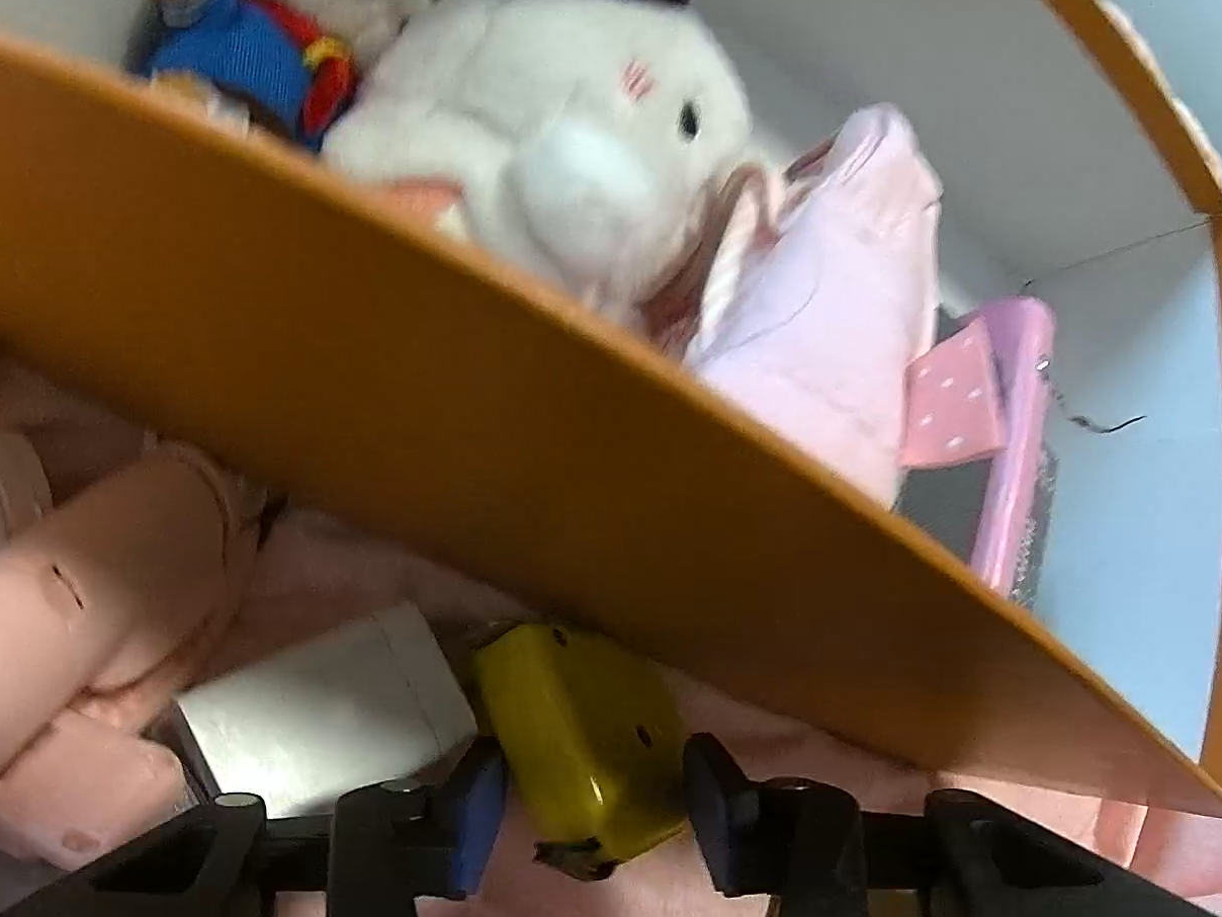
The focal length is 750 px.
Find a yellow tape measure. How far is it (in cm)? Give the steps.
Location: (583, 748)
Endpoints: (544, 625), (635, 857)
Size in pixels = sqrt((635 - 544)^2 + (857 - 625)^2) = 249 px
Real size ≈ 5.0 cm
Depth = focal length * real size / size in pixels = 750 * 5.0 / 249 = 15.1 cm
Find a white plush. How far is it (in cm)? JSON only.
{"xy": [566, 120], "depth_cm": 10.2}
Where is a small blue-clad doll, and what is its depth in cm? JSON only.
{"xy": [243, 50], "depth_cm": 10.1}
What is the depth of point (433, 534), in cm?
13.6
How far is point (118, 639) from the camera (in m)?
0.11
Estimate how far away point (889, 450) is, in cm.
10.0
